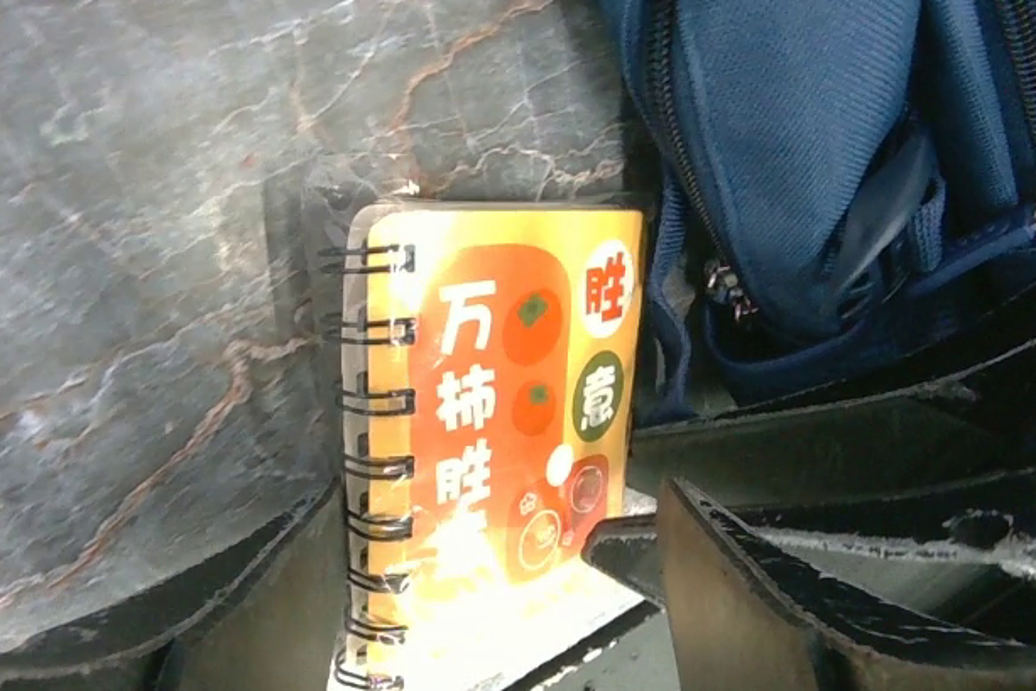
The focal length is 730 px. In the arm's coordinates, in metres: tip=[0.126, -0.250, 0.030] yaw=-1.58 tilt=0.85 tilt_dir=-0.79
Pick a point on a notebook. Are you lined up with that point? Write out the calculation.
Notebook: at (485, 325)
Spot straight below the gripper: (495, 493)
Gap right in the picture ≈ -0.002 m
Gap up in the picture ≈ 0.036 m
Picture right, in the arm's axes = (cos(yaw), sin(yaw)) = (cos(-1.58), sin(-1.58)) = (-0.009, -1.000)
Picture up, in the arm's axes = (-sin(yaw), cos(yaw)) = (1.000, -0.009)
Move = gap right · picture right + gap up · picture up = -0.002 · (-0.009, -1.000) + 0.036 · (1.000, -0.009) = (0.036, 0.002) m
Goal = tip + move = (0.126, -0.250) + (0.036, 0.002) = (0.162, -0.248) m
Length of the move = √(0.036² + 0.002²) = 0.036 m
Lined up (within 0.02 m)? 0.036 ≥ 0.02, so no
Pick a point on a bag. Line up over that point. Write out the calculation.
Bag: at (913, 144)
Spot straight below the gripper: (495, 493)
Gap right in the picture ≈ 0.073 m
Gap up in the picture ≈ 0.069 m
Picture right, in the arm's axes = (cos(yaw), sin(yaw)) = (cos(-1.58), sin(-1.58)) = (-0.009, -1.000)
Picture up, in the arm's axes = (-sin(yaw), cos(yaw)) = (1.000, -0.009)
Move = gap right · picture right + gap up · picture up = 0.073 · (-0.009, -1.000) + 0.069 · (1.000, -0.009) = (0.068, -0.074) m
Goal = tip + move = (0.126, -0.250) + (0.068, -0.074) = (0.194, -0.324) m
Length of the move = √(0.068² + (-0.074)²) = 0.100 m
Lined up to begin with (within 0.02 m)? 0.100 ≥ 0.02, so no
